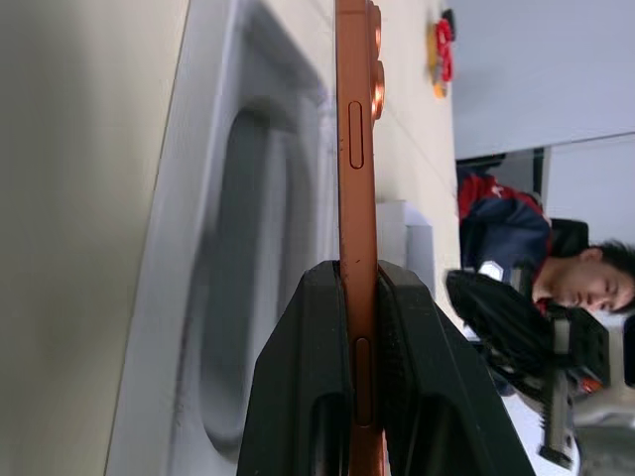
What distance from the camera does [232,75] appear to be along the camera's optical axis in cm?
14.2

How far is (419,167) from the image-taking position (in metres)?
0.454

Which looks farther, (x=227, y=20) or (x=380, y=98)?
(x=227, y=20)

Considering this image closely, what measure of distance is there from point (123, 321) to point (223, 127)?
2.85 inches

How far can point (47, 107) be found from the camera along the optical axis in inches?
3.49

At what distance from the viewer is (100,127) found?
0.100 meters

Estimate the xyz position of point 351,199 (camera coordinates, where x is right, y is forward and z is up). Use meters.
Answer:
(0.007, 0.086, 0.009)

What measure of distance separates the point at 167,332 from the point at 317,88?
156mm

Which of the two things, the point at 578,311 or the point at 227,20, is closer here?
the point at 227,20

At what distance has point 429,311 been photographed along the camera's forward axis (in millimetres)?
71

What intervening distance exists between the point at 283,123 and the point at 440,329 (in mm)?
137

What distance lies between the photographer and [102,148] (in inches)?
3.93

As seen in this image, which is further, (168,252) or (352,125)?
(168,252)

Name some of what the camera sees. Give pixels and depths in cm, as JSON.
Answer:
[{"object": "box", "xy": [247, 247], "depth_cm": 14.8}, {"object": "person", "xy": [585, 283], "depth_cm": 95.5}, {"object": "phone", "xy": [355, 148], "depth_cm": 8.7}]

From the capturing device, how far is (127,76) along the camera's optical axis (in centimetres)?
10.8

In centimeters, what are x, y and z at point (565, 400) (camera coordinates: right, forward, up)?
(12.9, 20.3, -8.4)

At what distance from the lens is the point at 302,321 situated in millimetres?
68

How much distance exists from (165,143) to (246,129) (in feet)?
0.132
